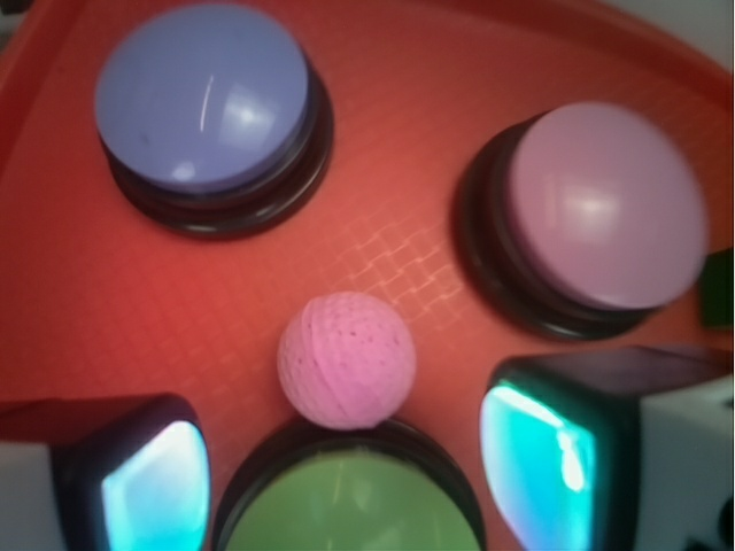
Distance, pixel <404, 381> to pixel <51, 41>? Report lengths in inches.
8.1 inches

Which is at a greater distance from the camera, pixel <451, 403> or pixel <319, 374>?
pixel <451, 403>

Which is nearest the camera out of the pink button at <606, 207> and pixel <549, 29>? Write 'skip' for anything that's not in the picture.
the pink button at <606, 207>

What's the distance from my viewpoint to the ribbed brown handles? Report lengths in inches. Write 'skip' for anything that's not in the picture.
skip

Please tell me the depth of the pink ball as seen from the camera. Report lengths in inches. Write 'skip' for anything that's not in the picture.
3.9 inches

